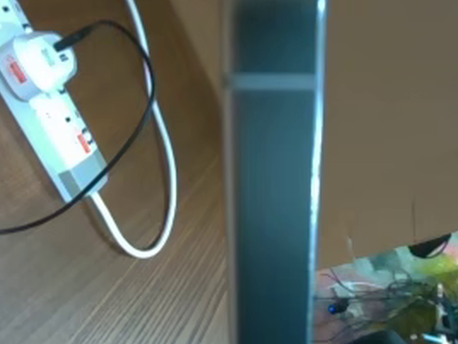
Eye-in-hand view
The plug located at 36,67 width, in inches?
about 2.3 in
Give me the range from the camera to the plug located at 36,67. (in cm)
about 45.5 cm
